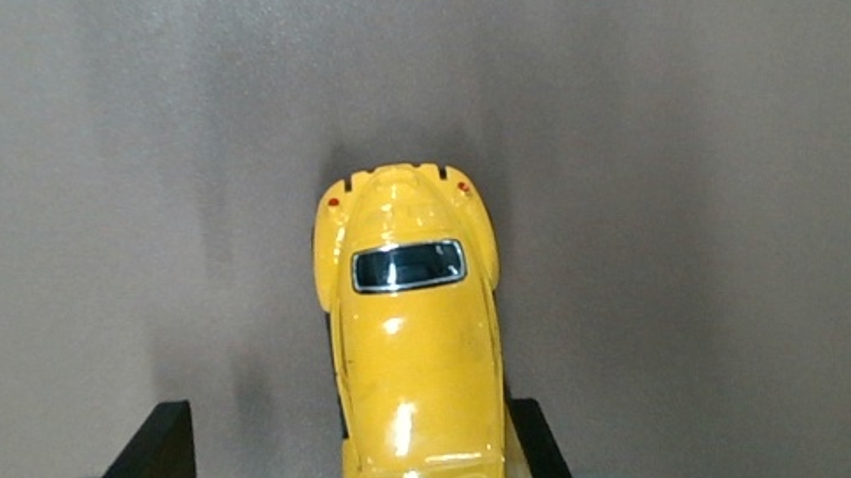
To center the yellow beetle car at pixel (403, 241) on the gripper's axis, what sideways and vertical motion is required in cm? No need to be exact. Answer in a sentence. The sideways and vertical offset from the gripper's axis to the yellow beetle car is 1 cm right and 4 cm up.
